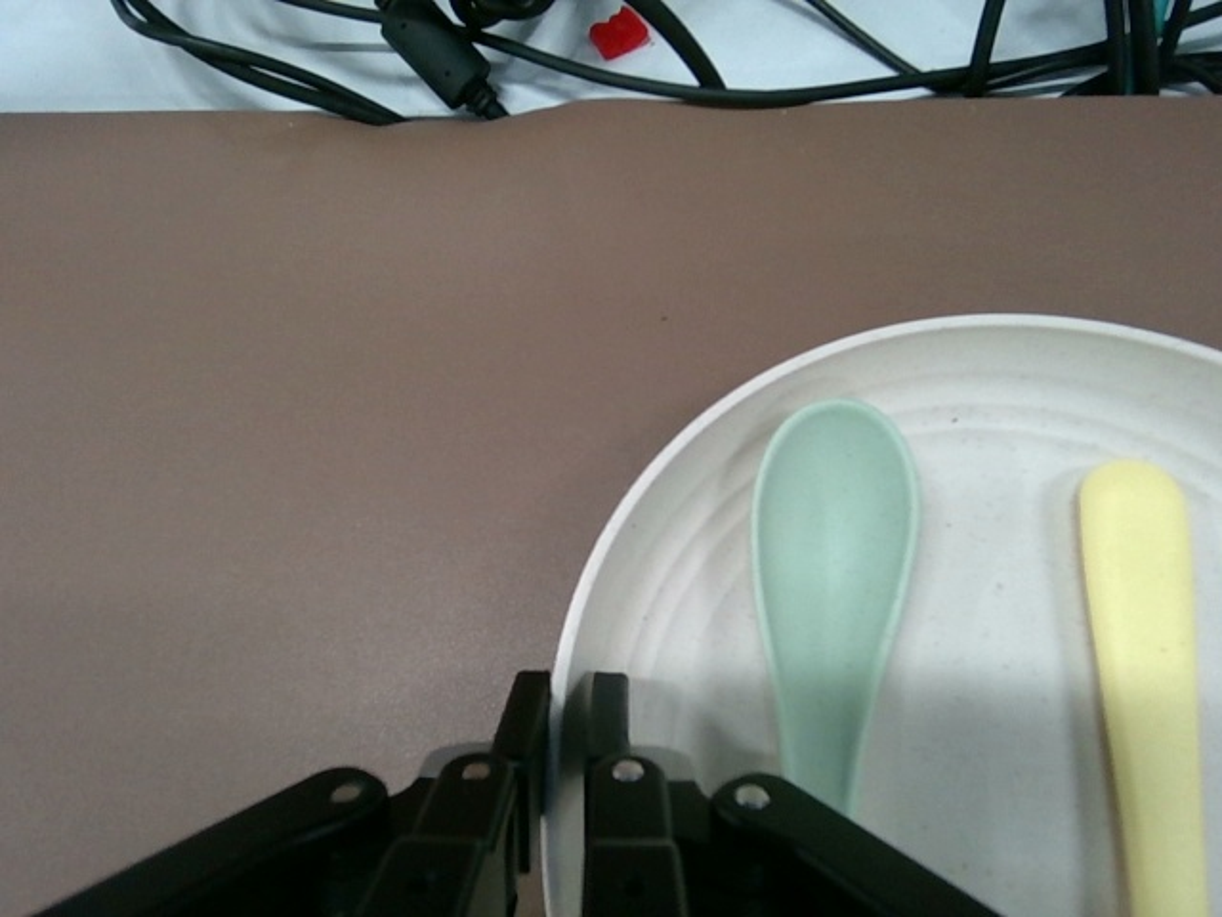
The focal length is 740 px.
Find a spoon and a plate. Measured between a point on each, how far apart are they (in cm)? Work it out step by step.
Spoon: at (835, 554), depth ~ 17.5 cm
Plate: at (993, 392), depth ~ 18.0 cm
Difference across the image ~ 5.6 cm
Depth difference = 18.0 - 17.5 = 0.5 cm
Straight-line distance = sqrt(difference across the image**2 + depth difference**2) = sqrt(5.6**2 + 0.5**2) = 5.6 cm
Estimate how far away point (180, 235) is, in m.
0.25
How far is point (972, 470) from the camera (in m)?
0.18
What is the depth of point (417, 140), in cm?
25.2
